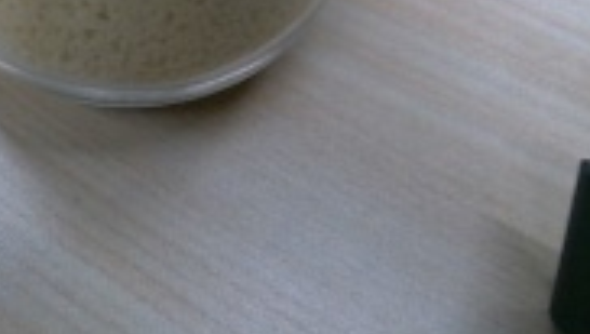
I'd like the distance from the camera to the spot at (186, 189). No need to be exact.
The spot at (186, 189) is at a depth of 12 centimetres.
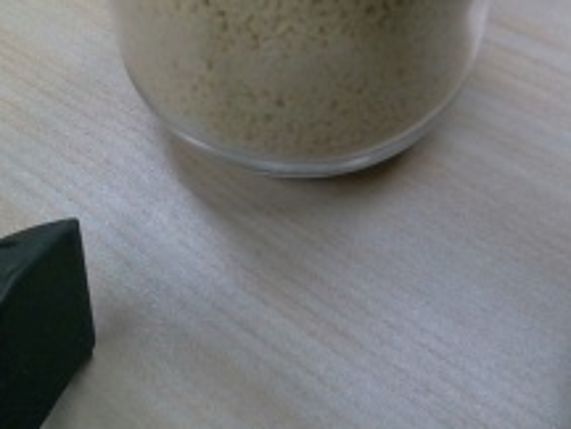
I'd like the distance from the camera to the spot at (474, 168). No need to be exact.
The spot at (474, 168) is at a depth of 13 centimetres.
